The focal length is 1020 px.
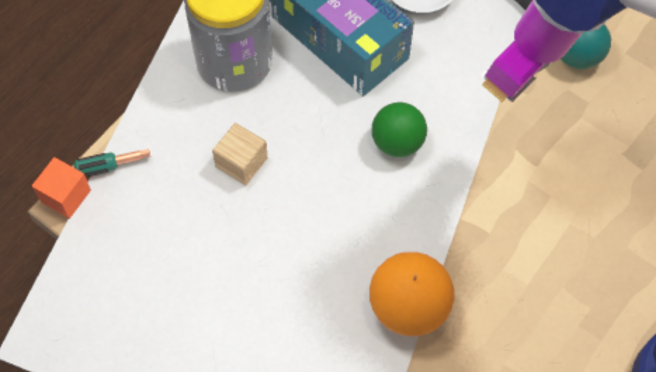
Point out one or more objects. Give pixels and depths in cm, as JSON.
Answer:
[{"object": "ball", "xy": [399, 129], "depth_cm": 102.5}, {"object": "cube", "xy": [62, 187], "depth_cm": 101.1}, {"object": "screwdriver", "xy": [107, 162], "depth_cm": 104.5}, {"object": "jar", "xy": [229, 24], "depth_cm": 99.3}]

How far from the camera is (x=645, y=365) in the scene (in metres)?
0.943

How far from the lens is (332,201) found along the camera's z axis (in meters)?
1.048

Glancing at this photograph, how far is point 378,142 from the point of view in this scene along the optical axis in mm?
1041

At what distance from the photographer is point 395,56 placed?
109.0cm

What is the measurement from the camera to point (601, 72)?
112.1 cm

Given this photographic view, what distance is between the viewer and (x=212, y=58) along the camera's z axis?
1045mm

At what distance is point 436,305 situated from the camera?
934mm

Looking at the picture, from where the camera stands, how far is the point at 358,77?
1078 mm
